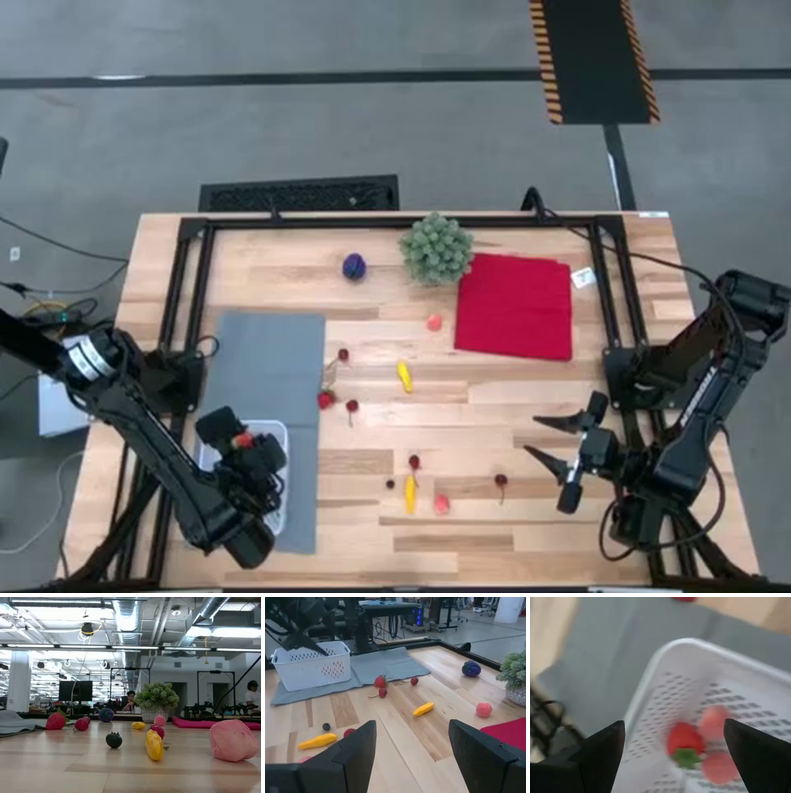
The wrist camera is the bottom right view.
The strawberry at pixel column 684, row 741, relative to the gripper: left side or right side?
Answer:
right
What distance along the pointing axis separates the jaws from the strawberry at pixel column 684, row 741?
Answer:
roughly 5.1 cm
